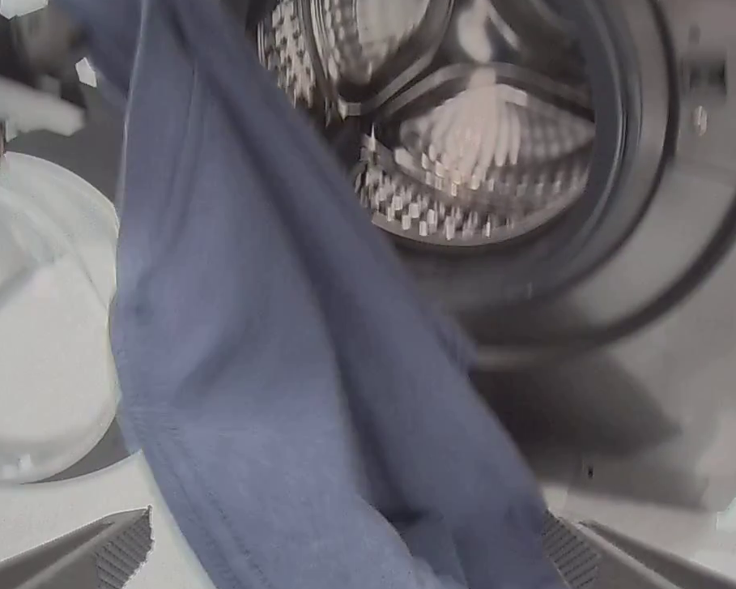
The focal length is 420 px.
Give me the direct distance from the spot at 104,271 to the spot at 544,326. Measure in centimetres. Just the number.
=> 38
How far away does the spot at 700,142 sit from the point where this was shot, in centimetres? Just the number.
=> 17
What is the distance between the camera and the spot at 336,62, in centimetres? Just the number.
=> 56
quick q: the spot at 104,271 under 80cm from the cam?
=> yes
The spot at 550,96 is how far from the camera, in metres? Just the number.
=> 0.45
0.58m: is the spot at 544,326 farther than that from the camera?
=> no
